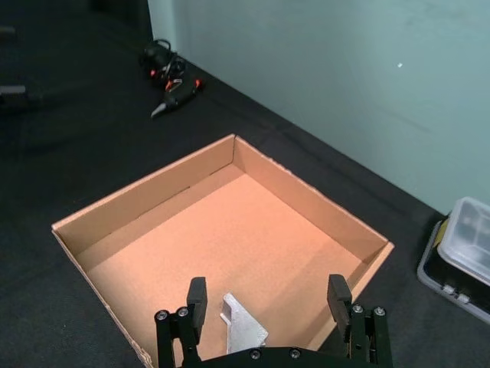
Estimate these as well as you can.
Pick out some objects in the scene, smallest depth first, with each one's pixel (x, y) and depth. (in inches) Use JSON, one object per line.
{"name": "silver metal bracket", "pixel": [244, 332], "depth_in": 7.7}
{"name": "clear plastic container", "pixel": [465, 245], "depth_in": 9.9}
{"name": "brown cardboard box", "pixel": [224, 212], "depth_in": 12.3}

